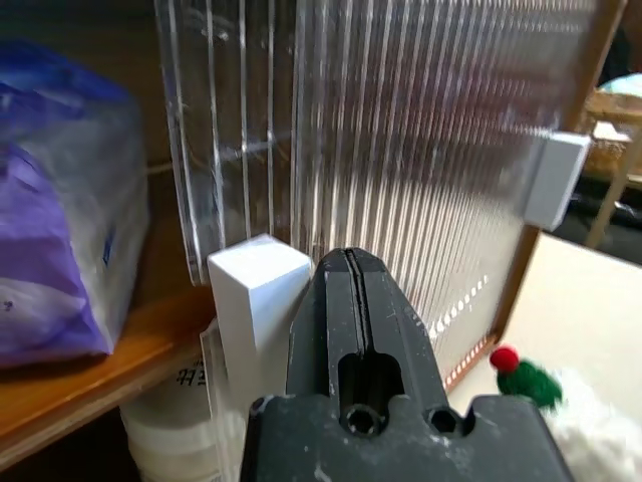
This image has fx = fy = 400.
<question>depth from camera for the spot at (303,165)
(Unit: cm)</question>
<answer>Somewhere near 11cm.</answer>
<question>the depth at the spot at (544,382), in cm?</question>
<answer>The depth is 20cm.</answer>
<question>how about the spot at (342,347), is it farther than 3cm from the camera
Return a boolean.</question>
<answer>True</answer>
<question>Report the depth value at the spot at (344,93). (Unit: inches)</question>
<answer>Maybe 4in.</answer>
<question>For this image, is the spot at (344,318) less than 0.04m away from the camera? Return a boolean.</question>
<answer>False</answer>
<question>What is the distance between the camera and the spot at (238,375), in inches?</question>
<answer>Around 4in.</answer>
